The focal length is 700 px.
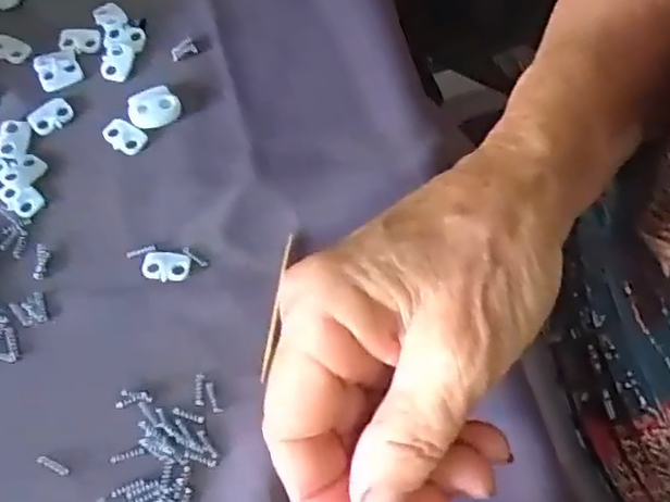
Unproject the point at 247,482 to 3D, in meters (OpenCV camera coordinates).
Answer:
(-0.031, 0.083, 0.251)

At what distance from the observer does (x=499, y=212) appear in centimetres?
18.8

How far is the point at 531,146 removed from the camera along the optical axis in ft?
0.673

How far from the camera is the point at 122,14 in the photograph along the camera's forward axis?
0.324 m

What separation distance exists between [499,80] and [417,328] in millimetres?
555

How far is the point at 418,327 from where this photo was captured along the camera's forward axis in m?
0.185

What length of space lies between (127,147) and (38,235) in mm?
53

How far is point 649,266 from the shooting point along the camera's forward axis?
0.271 metres

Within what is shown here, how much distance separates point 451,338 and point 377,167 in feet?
0.449

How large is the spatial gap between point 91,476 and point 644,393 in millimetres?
213

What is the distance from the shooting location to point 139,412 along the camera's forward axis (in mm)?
259

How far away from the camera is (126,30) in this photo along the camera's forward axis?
32.3 centimetres

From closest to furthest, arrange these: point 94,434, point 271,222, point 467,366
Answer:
point 467,366 → point 94,434 → point 271,222

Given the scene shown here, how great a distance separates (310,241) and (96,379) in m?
0.099

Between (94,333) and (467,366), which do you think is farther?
(94,333)

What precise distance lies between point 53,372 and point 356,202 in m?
0.137

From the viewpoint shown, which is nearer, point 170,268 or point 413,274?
point 413,274

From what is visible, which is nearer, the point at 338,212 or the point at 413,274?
the point at 413,274

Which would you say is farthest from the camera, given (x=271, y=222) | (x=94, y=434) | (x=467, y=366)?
(x=271, y=222)

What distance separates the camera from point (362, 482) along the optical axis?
0.618 feet

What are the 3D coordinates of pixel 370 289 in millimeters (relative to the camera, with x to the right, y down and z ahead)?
(9, 10, 184)

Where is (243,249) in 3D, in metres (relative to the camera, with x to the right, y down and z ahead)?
(-0.038, -0.001, 0.289)

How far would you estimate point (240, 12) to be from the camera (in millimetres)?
339
